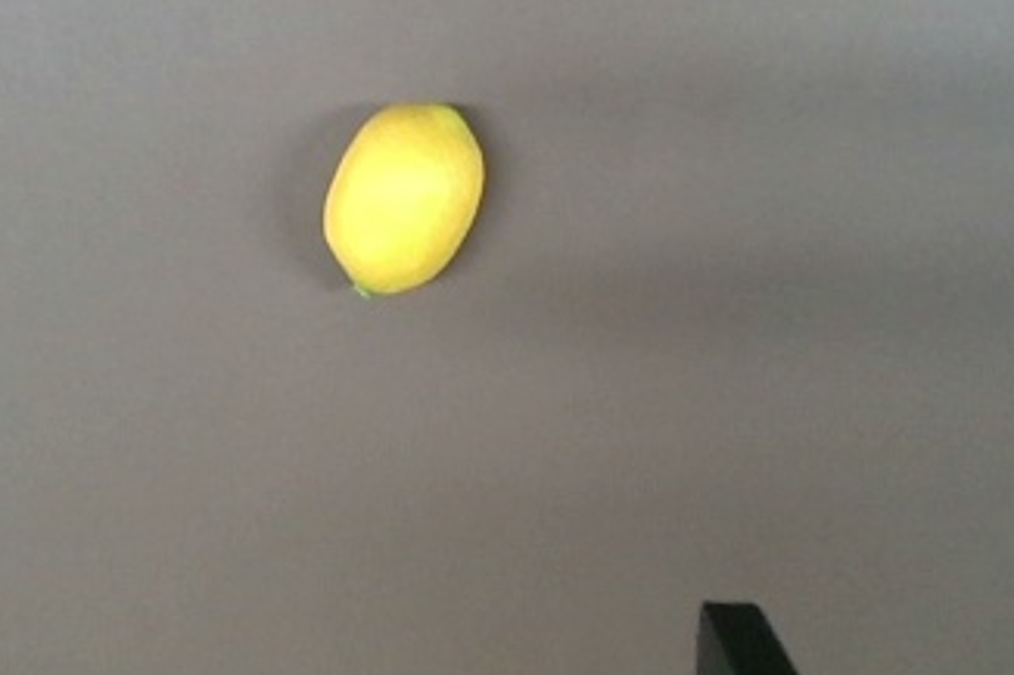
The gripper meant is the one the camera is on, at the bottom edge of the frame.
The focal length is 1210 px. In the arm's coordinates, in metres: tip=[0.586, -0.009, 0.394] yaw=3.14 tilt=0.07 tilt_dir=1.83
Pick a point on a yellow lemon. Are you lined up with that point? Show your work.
Yellow lemon: pixel (402, 200)
Spot straight below the gripper: (380, 228)
Gap right in the picture ≈ 0.009 m
Gap up in the picture ≈ 0.011 m
Picture right, in the arm's axes = (cos(yaw), sin(yaw)) = (cos(3.14), sin(3.14)) = (-1.000, 0.002)
Picture up, in the arm's axes = (-sin(yaw), cos(yaw)) = (-0.002, -1.000)
Move = gap right * picture right + gap up * picture up = 0.009 * (-1.000, 0.002) + 0.011 * (-0.002, -1.000) = (-0.009, -0.011) m
Goal = tip + move = (0.586, -0.009) + (-0.009, -0.011) = (0.577, -0.020) m
Distance to move = sqrt((-0.009)^2 + (-0.011)^2) = 0.014 m
Lined up (within 0.02 m)? 0.014 < 0.02, so yes
